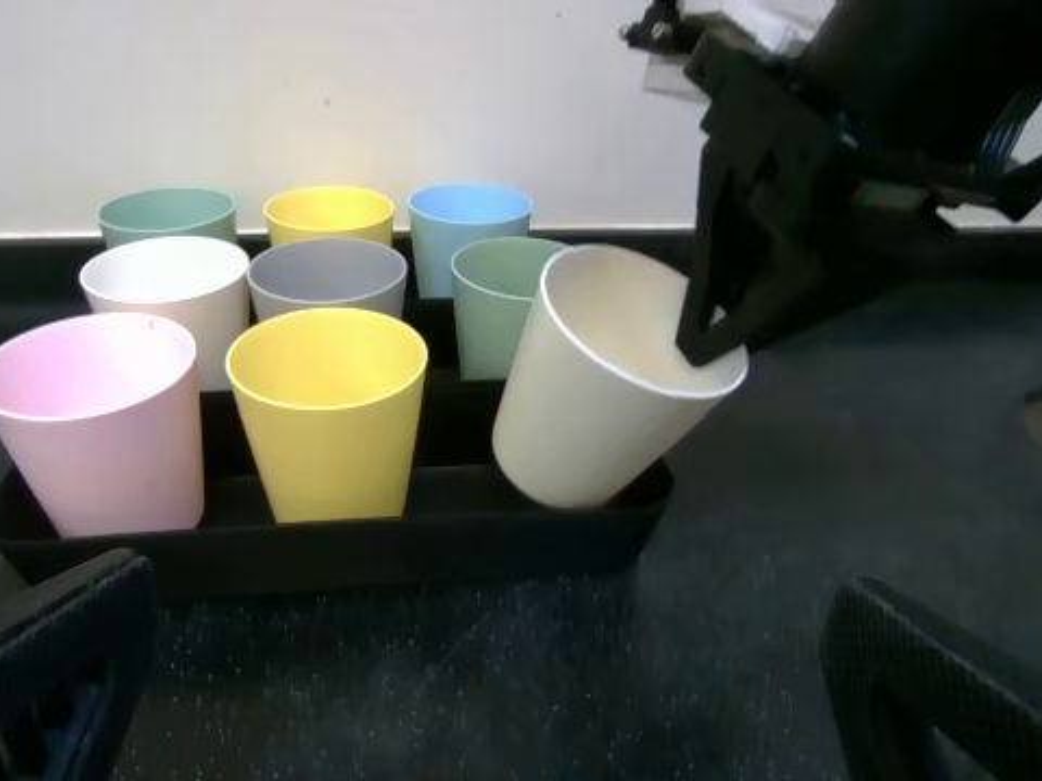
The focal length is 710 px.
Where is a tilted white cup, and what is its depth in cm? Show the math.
Position in the image: (598, 402)
Endpoints: (532, 306), (664, 453)
Apparent size = sqrt((664 - 532)^2 + (453 - 306)^2) = 198 px
Physical size: about 6.9 cm
Depth = focal length * physical size / apparent size = 710 * 6.9 / 198 = 24.7 cm
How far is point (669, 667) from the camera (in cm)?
25.7
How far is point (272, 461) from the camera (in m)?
0.25
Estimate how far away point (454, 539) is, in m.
0.27
